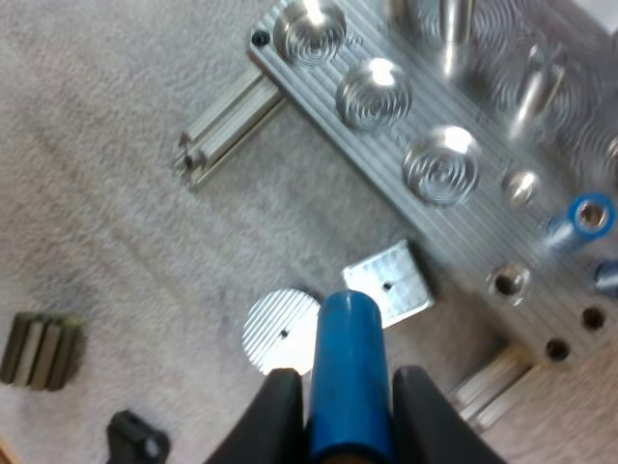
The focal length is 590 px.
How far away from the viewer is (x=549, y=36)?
299 millimetres

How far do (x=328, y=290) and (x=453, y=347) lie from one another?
0.081m

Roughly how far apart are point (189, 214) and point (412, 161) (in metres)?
0.156

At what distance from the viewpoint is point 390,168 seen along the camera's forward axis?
0.306 metres

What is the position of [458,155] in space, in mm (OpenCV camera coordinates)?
(73, -44, 302)

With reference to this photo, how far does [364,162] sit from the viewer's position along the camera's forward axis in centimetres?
30.9

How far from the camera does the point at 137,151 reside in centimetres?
39.7

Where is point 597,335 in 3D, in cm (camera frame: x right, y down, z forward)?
(13.2, 4.4, 27.8)

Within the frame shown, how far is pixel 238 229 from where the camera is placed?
14.86 inches

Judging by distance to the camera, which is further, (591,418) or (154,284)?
(154,284)

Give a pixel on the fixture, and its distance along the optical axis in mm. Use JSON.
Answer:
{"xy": [454, 126], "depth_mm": 303}

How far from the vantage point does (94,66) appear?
0.412 metres

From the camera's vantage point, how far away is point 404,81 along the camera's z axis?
31.1 cm

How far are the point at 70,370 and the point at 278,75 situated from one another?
23.2cm

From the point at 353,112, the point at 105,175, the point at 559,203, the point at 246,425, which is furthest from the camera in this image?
the point at 105,175

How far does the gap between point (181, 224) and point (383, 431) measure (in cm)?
30.7

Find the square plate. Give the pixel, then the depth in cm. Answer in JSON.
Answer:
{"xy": [389, 290], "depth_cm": 32.7}

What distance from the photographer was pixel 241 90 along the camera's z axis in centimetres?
36.4

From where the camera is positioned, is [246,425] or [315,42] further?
[315,42]
